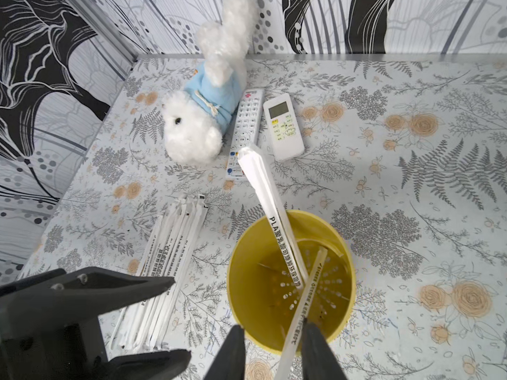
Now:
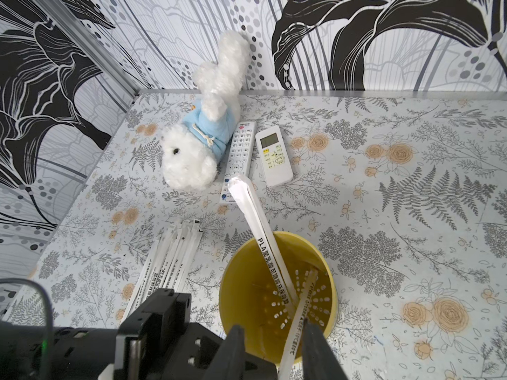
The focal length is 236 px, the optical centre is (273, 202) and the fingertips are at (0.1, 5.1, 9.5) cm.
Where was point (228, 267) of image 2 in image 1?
[237, 246]
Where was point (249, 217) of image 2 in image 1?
[260, 192]
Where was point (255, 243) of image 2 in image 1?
[266, 221]
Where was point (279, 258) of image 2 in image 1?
[291, 237]
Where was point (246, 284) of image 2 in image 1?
[254, 263]
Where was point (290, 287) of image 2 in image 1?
[302, 268]
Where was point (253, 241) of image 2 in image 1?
[264, 218]
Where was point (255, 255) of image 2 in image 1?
[265, 233]
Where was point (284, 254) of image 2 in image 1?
[295, 232]
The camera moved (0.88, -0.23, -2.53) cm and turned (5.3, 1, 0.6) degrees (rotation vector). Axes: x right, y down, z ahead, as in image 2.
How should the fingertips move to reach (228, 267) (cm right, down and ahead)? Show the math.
Same point in image 1: (237, 246)
Lens distortion: small
Without the rotation = (237, 246) rotated by (-5.3, -1, -0.6) degrees = (233, 270)
Parallax in x = 233 - 228 = 5 px, too small to triangulate
Estimated depth ≈ 24.6 cm
Right of the camera ≈ -4.7 cm
Down from the camera ≈ 6.3 cm
Offset = (right, down, depth) - fingertips = (-4.7, 6.3, 24.6) - (0.1, 5.1, 9.5) = (-4.8, 1.2, 15.1) cm
Would closing now pinch that exact spot? no
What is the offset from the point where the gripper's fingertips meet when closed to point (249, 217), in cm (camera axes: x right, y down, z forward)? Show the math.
Same point in image 1: (260, 192)
Lens distortion: small
Without the rotation = (260, 192) rotated by (-5.3, -1, -0.6) degrees = (256, 214)
Parallax in x = 256 - 249 = 7 px, too small to triangulate
Estimated depth ≈ 22.7 cm
Right of the camera = (x - centre x) × depth / focal length = (249 - 273) × 22.7 / 236 = -2.3 cm
Down from the camera = (y - centre y) × depth / focal length = (217 - 202) × 22.7 / 236 = 1.4 cm
Offset = (right, down, depth) - fingertips = (-2.3, 1.4, 22.7) - (0.1, 5.1, 9.5) = (-2.4, -3.7, 13.2) cm
Would closing now pinch that exact spot? no
